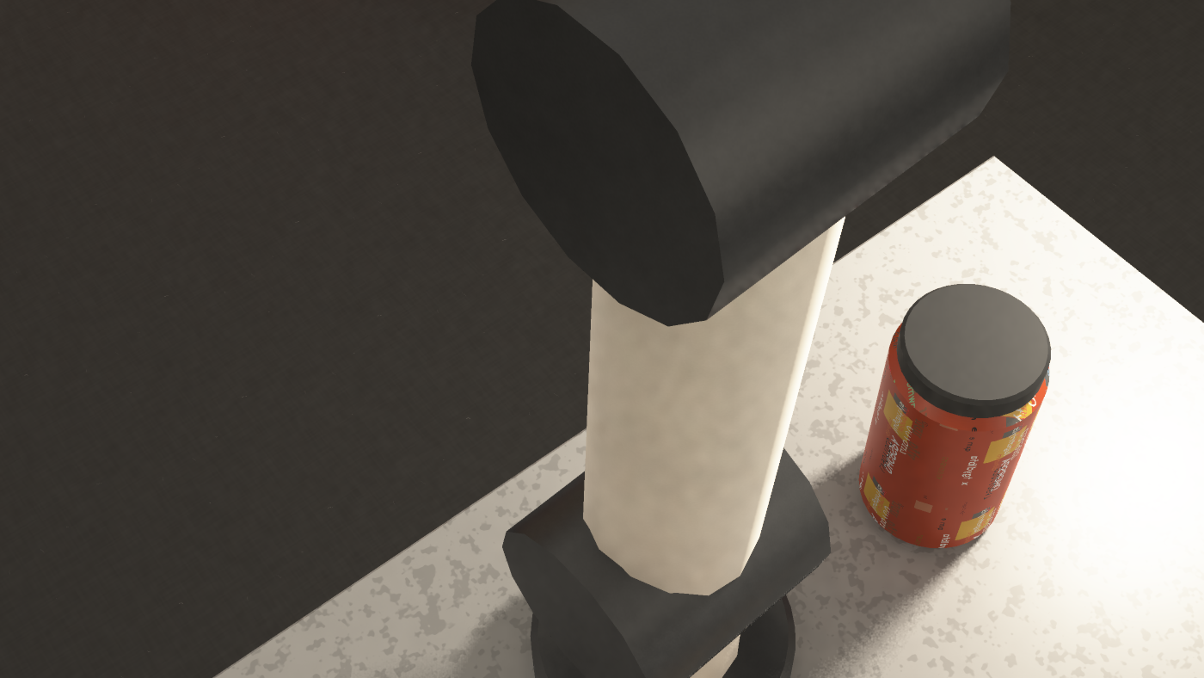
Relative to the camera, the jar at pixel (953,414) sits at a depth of 748 mm.
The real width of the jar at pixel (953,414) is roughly 77 mm.
